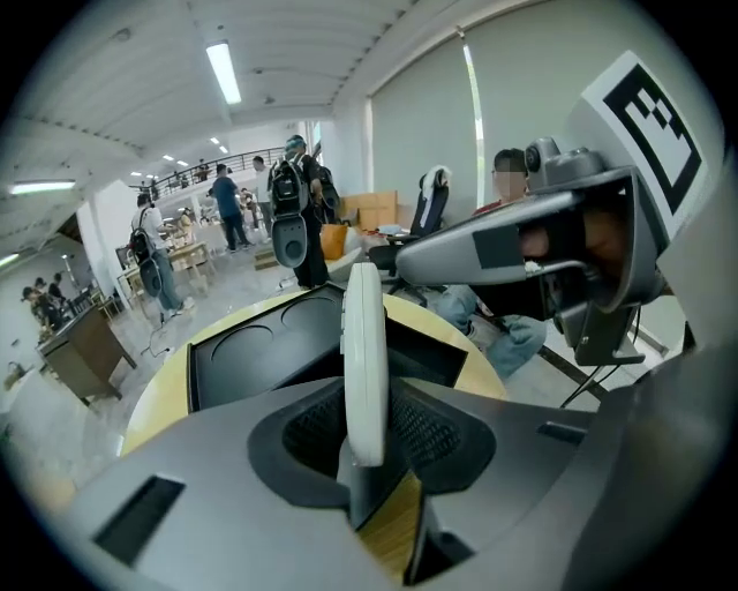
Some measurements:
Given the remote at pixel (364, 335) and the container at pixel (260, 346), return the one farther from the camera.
The container
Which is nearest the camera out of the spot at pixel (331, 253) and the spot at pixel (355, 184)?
The spot at pixel (331, 253)
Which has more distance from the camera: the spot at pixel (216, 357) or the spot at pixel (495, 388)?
The spot at pixel (495, 388)
